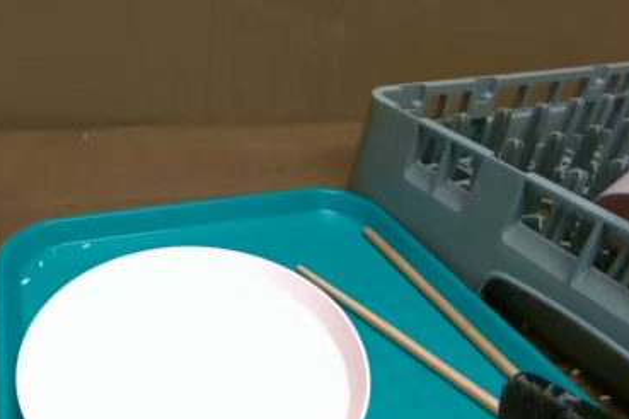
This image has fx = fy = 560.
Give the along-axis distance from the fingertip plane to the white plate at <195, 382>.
0.159 m

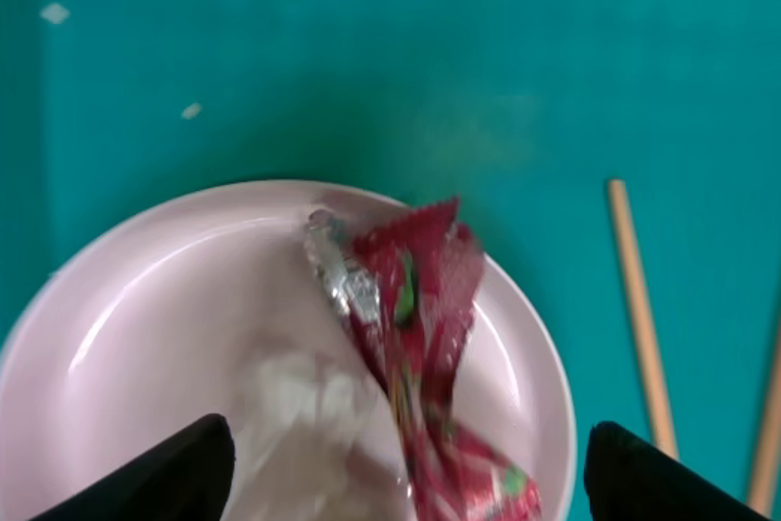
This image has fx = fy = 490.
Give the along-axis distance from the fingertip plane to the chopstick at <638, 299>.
0.088 m

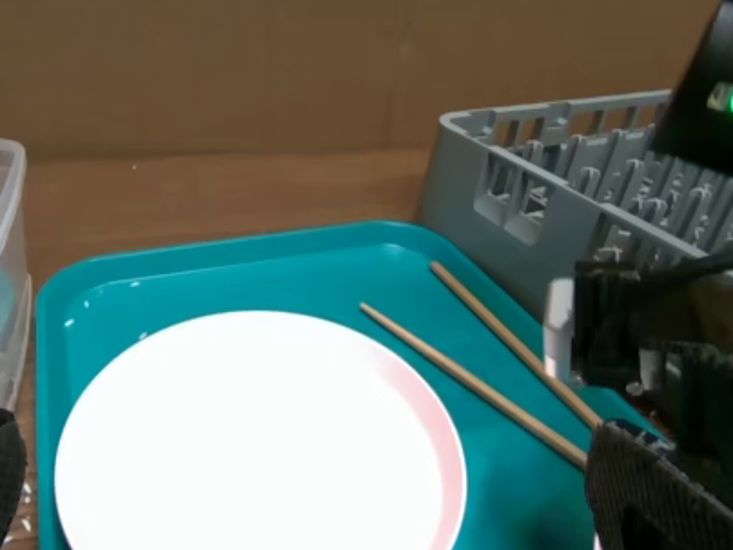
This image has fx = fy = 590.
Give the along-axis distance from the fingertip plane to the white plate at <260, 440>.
0.152 m

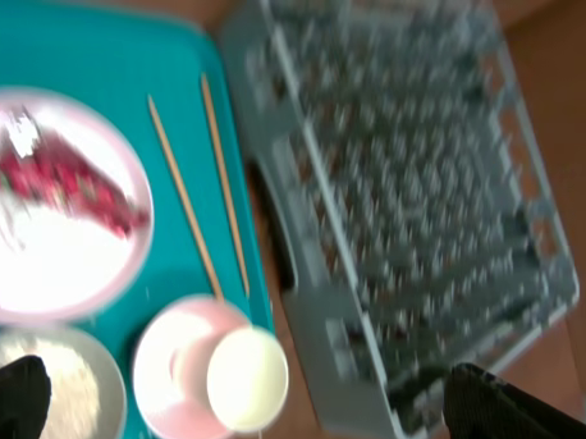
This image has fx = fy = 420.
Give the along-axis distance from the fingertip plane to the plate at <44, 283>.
0.209 m

